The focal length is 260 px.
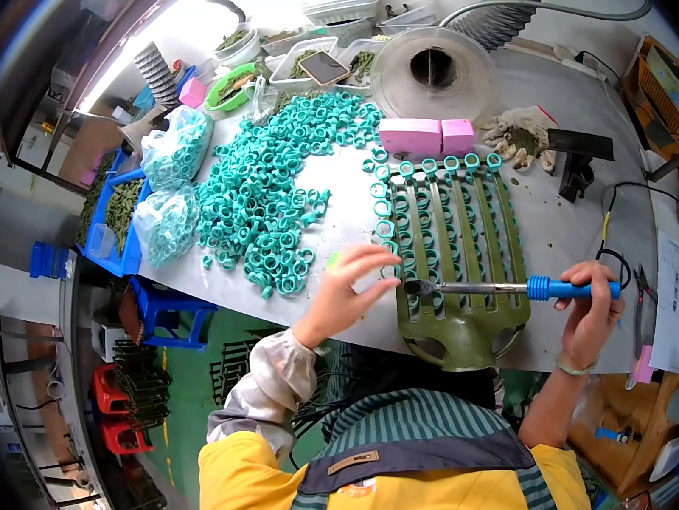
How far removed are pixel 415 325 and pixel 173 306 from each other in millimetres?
1419

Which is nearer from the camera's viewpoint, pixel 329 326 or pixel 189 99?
pixel 329 326

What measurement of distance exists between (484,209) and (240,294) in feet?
1.608

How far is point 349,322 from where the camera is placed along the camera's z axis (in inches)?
13.04

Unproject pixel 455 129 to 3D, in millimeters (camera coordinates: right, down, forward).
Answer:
(193, -216, 375)

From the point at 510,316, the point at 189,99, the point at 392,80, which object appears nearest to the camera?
the point at 510,316

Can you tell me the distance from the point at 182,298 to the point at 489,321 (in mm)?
1423

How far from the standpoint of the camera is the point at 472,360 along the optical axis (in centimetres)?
28.6

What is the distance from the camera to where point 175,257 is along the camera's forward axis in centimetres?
59.8

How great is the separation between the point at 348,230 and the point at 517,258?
0.954 ft

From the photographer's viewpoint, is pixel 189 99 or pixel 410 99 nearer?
pixel 410 99

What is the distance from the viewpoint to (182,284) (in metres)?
0.591

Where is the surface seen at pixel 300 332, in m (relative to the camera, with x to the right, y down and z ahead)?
(-0.051, 0.100, 0.328)

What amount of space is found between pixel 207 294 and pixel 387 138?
513 mm

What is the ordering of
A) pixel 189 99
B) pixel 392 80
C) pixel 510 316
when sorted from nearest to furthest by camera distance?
pixel 510 316 < pixel 392 80 < pixel 189 99

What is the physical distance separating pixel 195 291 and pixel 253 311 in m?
0.197

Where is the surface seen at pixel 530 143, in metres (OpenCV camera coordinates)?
(0.377, -0.230, 0.384)

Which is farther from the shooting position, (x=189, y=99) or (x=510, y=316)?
(x=189, y=99)

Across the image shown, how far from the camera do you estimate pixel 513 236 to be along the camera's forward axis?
33.4 centimetres

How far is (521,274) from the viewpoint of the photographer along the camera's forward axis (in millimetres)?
317

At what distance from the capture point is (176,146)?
54.2 centimetres

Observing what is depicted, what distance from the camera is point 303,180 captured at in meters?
0.530

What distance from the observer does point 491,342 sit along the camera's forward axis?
12.29 inches
